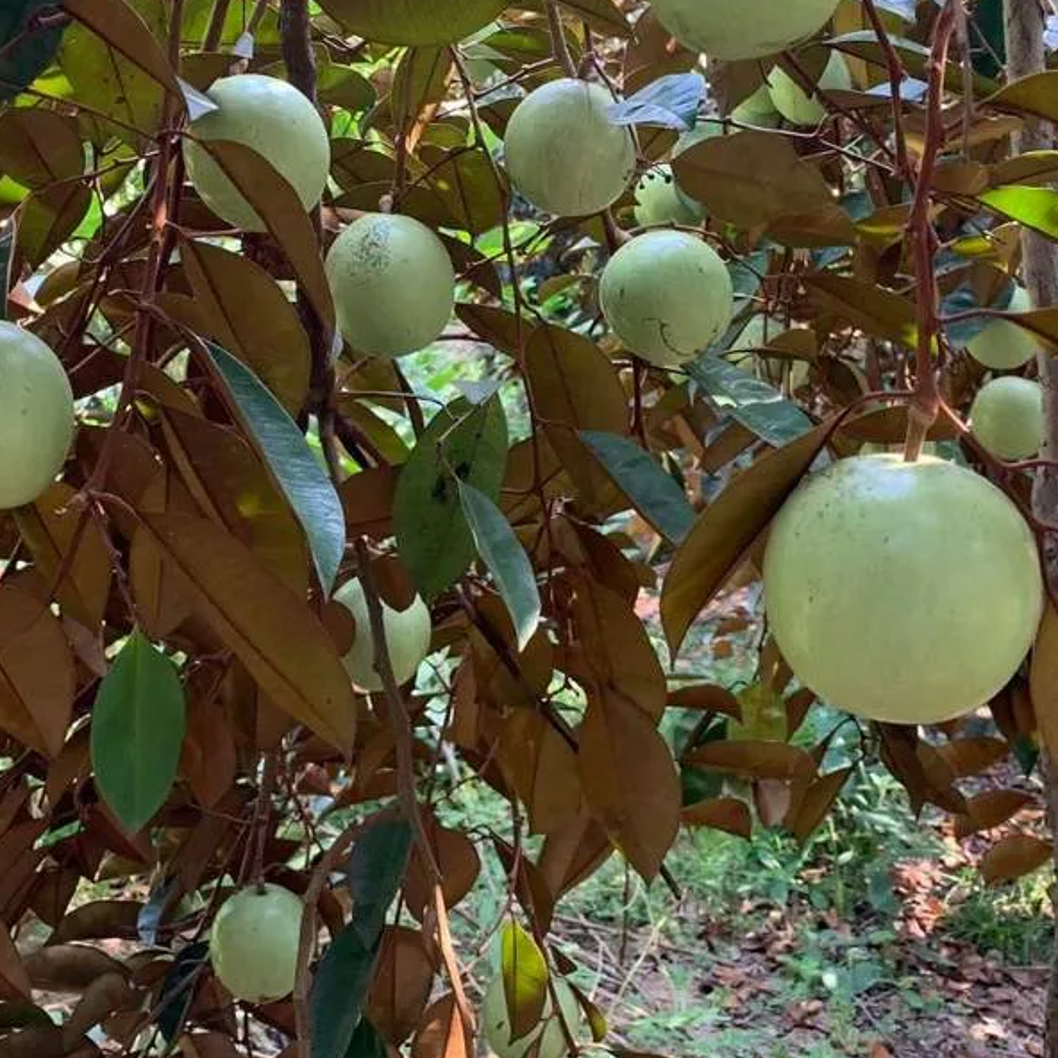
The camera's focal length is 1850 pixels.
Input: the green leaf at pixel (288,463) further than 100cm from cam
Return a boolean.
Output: false
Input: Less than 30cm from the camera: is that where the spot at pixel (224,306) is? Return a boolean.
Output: false
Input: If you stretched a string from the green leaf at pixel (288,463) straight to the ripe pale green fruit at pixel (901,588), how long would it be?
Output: 20.2cm
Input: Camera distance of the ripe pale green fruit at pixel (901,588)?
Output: 52.9cm
